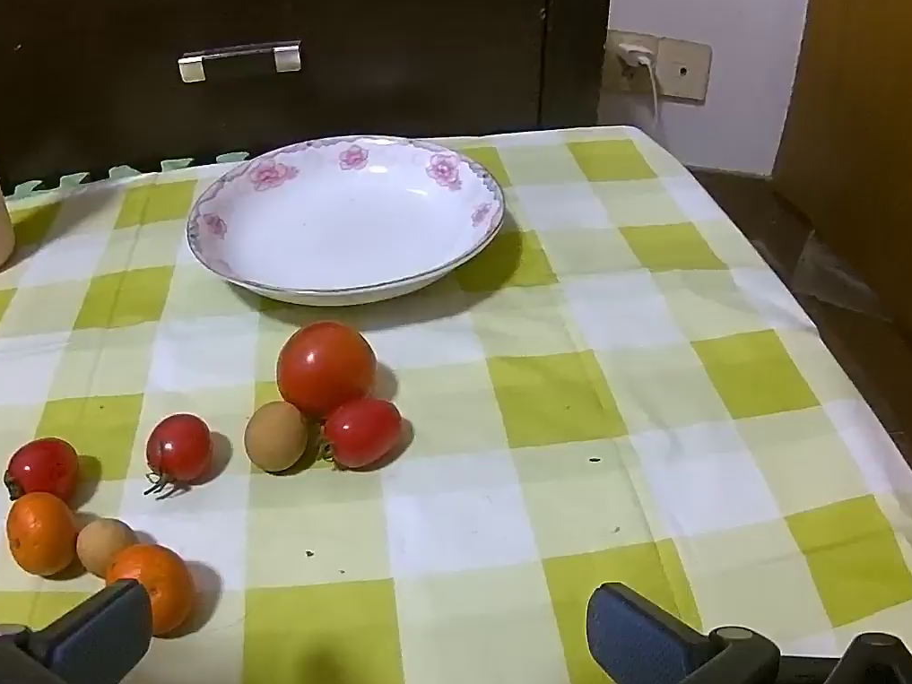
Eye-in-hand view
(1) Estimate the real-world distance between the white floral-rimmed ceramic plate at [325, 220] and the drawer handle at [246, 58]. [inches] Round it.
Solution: It's about 6 inches.
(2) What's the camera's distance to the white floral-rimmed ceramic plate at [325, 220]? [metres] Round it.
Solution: Maybe 0.41 metres.
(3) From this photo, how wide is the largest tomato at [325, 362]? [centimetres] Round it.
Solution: I'd put it at 4 centimetres.
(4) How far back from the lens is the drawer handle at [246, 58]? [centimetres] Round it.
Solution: Roughly 43 centimetres from the viewpoint.
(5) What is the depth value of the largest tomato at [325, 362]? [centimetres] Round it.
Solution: The depth is 28 centimetres.
